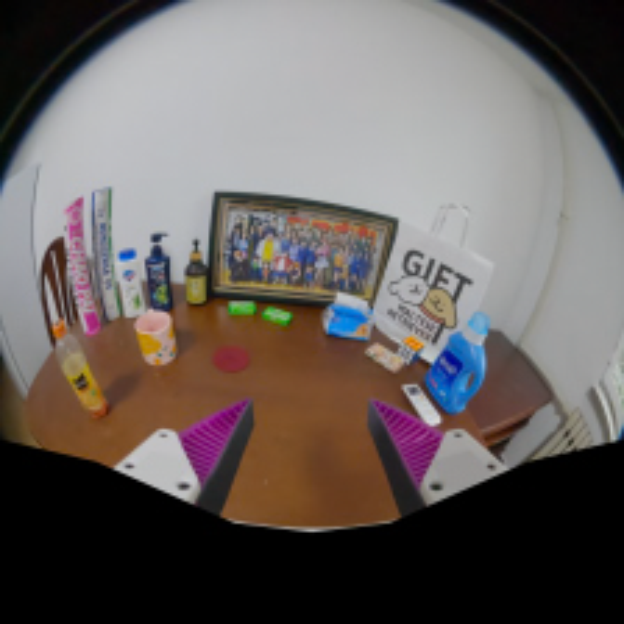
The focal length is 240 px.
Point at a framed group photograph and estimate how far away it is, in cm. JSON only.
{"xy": [263, 249], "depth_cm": 75.9}
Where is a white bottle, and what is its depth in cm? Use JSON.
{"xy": [129, 268], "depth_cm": 52.6}
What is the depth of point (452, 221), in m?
0.821
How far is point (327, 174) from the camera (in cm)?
71.9
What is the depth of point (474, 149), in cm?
67.2
